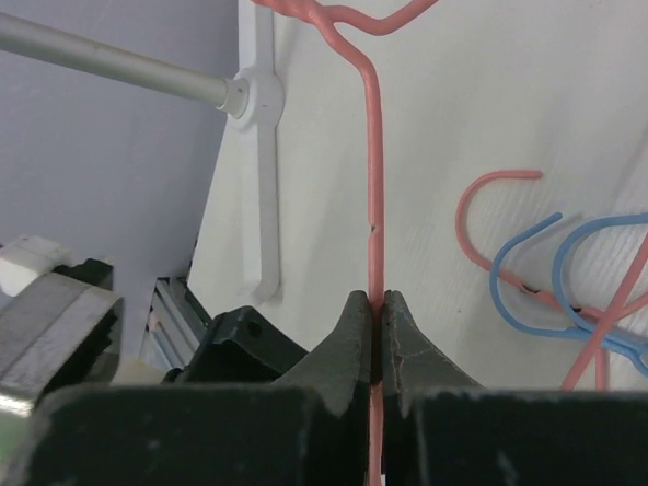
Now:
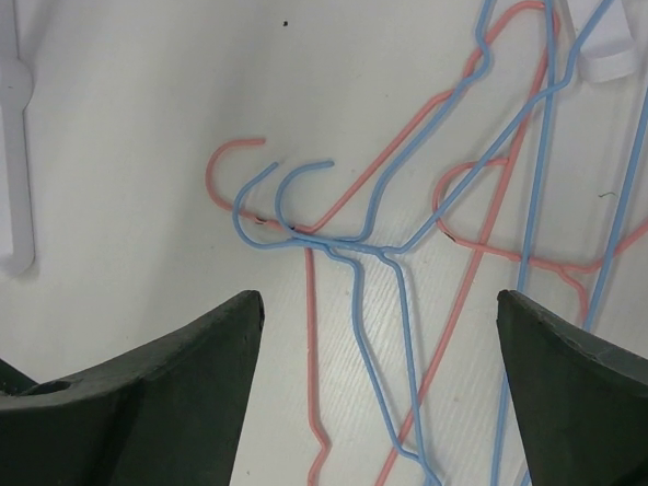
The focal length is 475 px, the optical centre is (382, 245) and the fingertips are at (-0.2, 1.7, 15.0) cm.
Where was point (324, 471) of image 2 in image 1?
out of view
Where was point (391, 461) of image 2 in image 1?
out of view
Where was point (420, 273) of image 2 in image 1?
out of view
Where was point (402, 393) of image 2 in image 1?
out of view
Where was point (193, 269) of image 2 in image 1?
[431, 335]
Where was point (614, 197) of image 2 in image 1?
out of view
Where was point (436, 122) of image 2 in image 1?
out of view
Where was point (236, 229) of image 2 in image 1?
[493, 296]
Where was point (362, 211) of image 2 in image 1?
out of view
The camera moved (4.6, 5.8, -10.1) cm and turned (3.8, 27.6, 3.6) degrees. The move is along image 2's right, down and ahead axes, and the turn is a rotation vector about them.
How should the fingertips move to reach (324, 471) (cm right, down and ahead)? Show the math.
In image 1: out of view, so can't triangulate
Depth ≈ 32.9 cm
Right of the camera = (x − centre x) × depth ÷ focal length = (324 − 382) × 32.9 ÷ 475 = -4.0 cm
Down from the camera = (y − centre y) × depth ÷ focal length = (471 − 245) × 32.9 ÷ 475 = 15.7 cm
Offset = (right, down, depth) − fingertips = (-4.0, 15.7, 32.9) − (-0.2, 1.7, 15.0) = (-3.8, 14.0, 17.9) cm
Would the fingertips close on that exact spot? no
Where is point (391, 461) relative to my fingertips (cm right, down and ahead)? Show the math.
In image 1: out of view, so can't triangulate
Depth ≈ 31.4 cm
Right of the camera = (x − centre x) × depth ÷ focal length = (391 − 382) × 31.4 ÷ 475 = 0.6 cm
Down from the camera = (y − centre y) × depth ÷ focal length = (461 − 245) × 31.4 ÷ 475 = 14.3 cm
Offset = (right, down, depth) − fingertips = (0.6, 14.3, 31.4) − (-0.2, 1.7, 15.0) = (0.8, 12.6, 16.4) cm
Would the fingertips close on that exact spot? no
